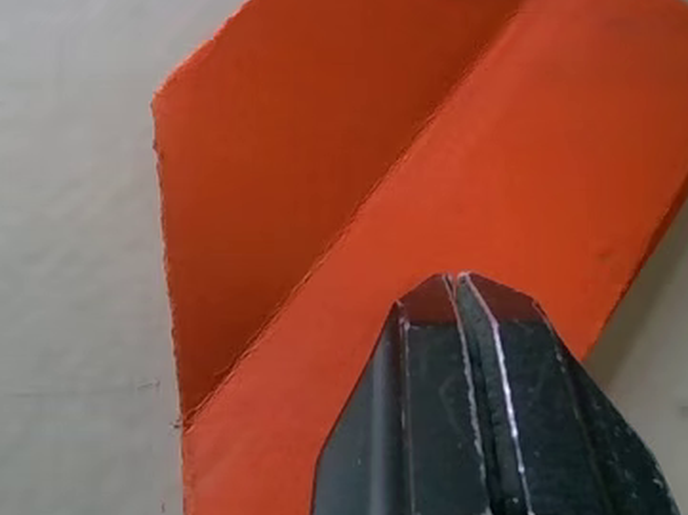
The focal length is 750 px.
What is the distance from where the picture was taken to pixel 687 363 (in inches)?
4.44

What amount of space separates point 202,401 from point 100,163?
0.163 feet

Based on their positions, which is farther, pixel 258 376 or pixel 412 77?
pixel 412 77

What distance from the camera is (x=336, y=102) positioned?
120 millimetres

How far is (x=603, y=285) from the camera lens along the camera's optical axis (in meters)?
0.109

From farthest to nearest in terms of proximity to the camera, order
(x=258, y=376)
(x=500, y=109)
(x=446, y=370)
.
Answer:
(x=500, y=109) > (x=258, y=376) > (x=446, y=370)

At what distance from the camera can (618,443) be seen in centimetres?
6.5

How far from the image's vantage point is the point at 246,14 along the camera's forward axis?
12.2 centimetres

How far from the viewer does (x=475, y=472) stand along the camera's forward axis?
6.0cm

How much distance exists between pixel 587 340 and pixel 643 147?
3.5cm

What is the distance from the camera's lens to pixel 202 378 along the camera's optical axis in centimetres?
10.2

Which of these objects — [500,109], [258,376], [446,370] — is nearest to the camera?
[446,370]

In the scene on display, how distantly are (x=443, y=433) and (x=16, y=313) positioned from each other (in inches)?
3.04

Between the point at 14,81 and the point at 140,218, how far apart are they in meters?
0.038

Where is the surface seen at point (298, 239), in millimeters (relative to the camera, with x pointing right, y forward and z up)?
(-7, 111, 3)

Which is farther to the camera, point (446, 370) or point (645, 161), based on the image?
point (645, 161)

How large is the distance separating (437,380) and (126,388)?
0.058m

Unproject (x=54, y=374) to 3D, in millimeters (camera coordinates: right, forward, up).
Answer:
(-41, 110, -17)

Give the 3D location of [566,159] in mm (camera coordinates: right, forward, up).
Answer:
(36, 117, 16)

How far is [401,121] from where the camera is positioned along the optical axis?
0.120m

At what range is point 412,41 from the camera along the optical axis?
0.124 m

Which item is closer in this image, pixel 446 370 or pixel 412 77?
pixel 446 370
